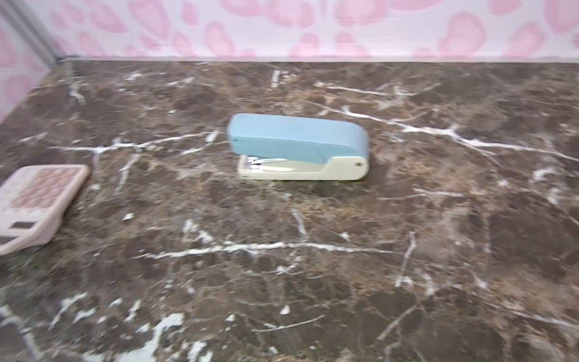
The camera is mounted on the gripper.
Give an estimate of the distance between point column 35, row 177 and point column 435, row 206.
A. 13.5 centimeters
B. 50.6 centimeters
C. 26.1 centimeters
B
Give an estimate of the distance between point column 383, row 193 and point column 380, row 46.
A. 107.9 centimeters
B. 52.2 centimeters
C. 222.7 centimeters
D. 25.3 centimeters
D
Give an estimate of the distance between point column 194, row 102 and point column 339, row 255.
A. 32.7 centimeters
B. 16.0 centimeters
A
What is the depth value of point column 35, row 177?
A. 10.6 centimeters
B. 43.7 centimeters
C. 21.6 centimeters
B
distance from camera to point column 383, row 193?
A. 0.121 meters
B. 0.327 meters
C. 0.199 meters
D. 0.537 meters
B
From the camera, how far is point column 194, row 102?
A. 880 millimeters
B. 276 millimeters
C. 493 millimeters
C
